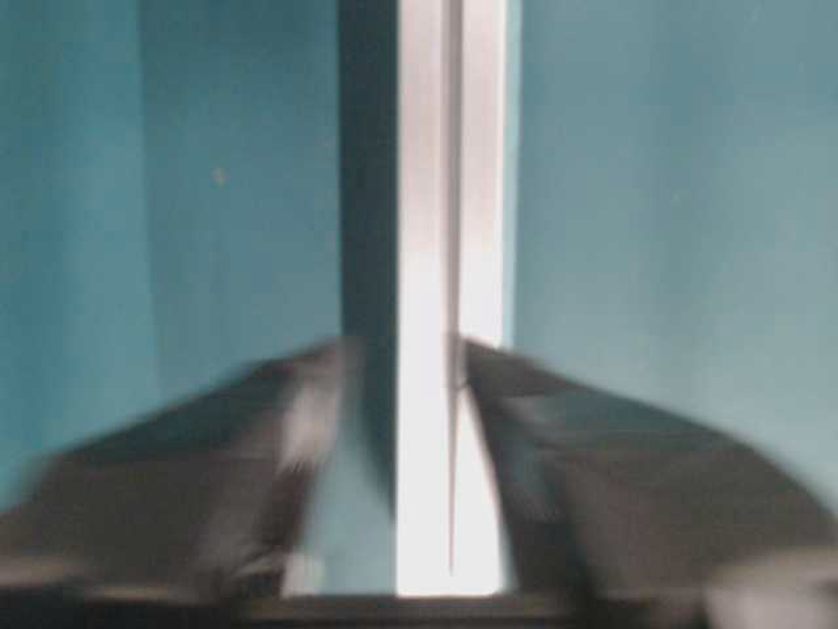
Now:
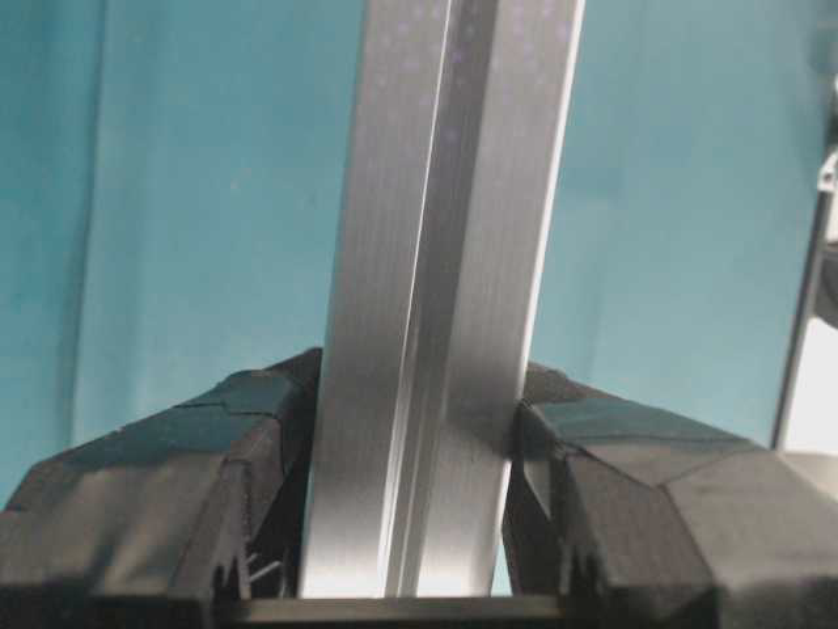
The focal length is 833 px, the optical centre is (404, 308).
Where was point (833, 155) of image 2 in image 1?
out of view
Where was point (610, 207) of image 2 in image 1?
out of view
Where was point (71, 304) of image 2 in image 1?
out of view
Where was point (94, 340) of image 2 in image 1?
out of view
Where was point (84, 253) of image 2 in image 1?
out of view
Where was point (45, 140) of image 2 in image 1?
out of view
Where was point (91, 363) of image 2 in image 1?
out of view
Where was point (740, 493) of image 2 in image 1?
moved
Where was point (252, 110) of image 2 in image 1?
out of view
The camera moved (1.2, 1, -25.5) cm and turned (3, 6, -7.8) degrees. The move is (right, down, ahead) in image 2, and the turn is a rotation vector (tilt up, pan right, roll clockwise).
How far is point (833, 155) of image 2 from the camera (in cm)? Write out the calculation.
Same point in image 1: out of view, so can't triangulate
Depth: about 50.7 cm
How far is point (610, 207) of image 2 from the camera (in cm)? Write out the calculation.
Same point in image 1: out of view, so can't triangulate
Depth: about 50.2 cm
